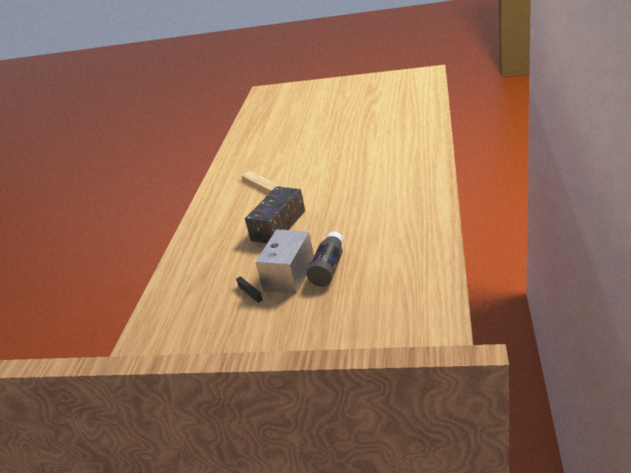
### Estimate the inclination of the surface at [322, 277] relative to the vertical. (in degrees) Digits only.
0

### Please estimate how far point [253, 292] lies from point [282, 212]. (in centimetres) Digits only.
19.7

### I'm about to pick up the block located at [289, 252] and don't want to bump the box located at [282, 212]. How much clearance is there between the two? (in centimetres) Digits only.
4.4

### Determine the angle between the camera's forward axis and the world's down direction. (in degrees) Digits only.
57

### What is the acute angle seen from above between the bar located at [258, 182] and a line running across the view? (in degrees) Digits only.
51

